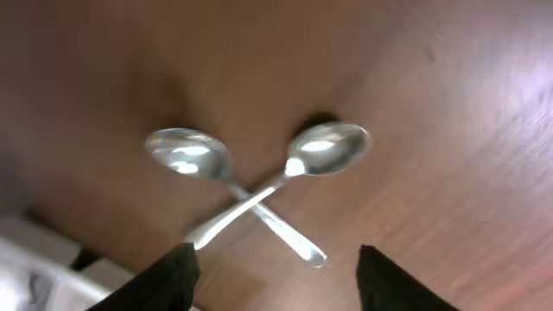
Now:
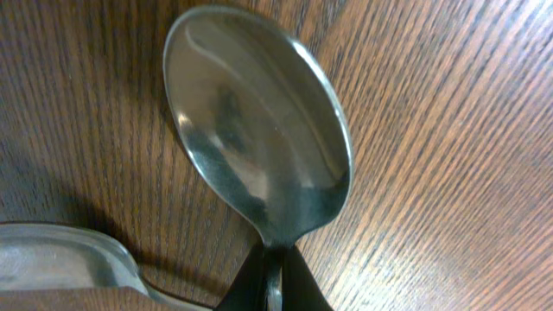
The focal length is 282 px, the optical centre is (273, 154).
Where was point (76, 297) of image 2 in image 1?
[183, 181]
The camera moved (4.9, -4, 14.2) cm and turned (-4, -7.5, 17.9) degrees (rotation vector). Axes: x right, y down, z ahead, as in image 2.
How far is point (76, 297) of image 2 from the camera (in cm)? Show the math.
Same point in image 1: (183, 181)
Lens distortion: small
Corrected for the turn = (183, 181) rotated by (4, 7.5, -17.9) degrees = (231, 181)
Parallax in x = 231 − 76 = 155 px
Pixels from centre = 231 − 273 = -42 px
Depth = (focal length × move right − pixels from centre × move ahead) ÷ parallax = (282 × 4.9 − (-42) × 14.2) ÷ 155 = (1381.8 − (-596.4)) ÷ 155 = 1978.2 ÷ 155 = 12.8 cm
